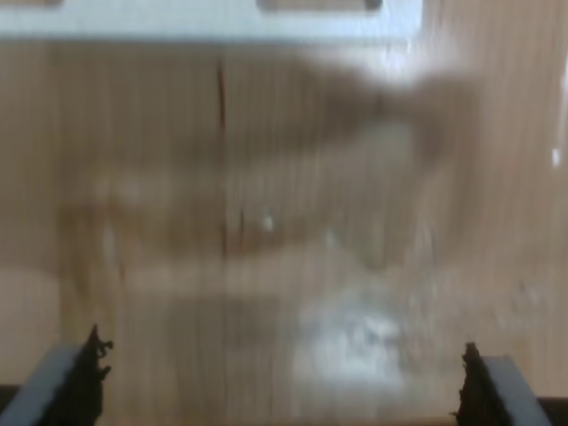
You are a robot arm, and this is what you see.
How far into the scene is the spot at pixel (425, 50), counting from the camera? about 168 millimetres
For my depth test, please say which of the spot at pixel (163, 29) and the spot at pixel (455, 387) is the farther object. the spot at pixel (455, 387)
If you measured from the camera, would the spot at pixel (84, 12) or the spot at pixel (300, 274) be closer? the spot at pixel (84, 12)
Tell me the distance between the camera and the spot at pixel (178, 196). about 171 millimetres
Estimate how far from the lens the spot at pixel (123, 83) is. about 163 millimetres
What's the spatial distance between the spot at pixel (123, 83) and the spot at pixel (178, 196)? about 32 millimetres
